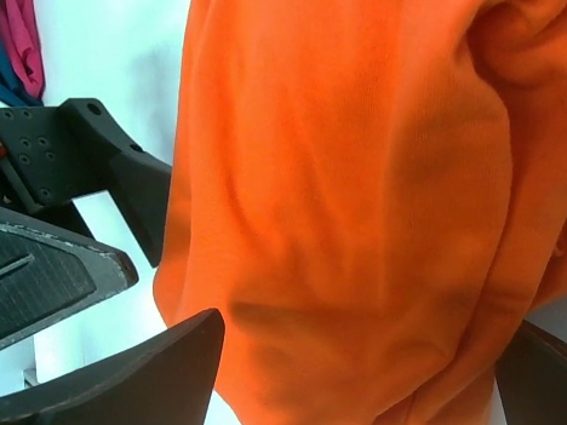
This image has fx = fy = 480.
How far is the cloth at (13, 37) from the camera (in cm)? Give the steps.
Physical span ~ 3.7 cm
Opposite edges: (1, 40), (37, 34)
Apparent span = sqrt((37 - 1)**2 + (40 - 34)**2) = 36 px
Distance from the camera = focal length * physical span / apparent span = 480 * 3.7 / 36 = 49.3 cm
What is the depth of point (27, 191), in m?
0.23
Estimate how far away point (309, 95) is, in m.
0.12
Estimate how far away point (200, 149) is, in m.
0.14
